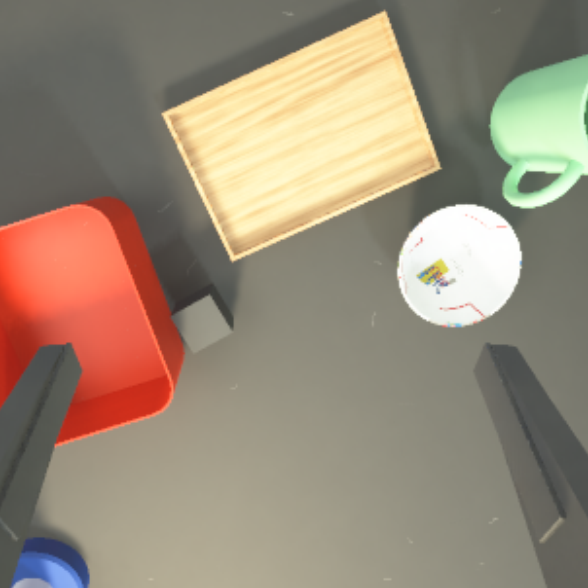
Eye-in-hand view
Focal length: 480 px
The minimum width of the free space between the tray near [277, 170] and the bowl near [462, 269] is 3.2 centimeters.
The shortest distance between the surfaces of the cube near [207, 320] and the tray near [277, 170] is 2.7 centimeters.
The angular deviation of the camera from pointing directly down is 17°.
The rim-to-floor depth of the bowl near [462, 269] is 3.7 centimeters.
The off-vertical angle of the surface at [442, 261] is 90°.
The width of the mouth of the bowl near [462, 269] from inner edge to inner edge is 9.5 centimeters.
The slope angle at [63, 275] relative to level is 0°.
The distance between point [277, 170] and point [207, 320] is 13.3 centimeters.
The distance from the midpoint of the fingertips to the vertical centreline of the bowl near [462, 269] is 16.6 centimeters.
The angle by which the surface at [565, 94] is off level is 90°.
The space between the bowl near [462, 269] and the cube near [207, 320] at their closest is 13.7 centimeters.
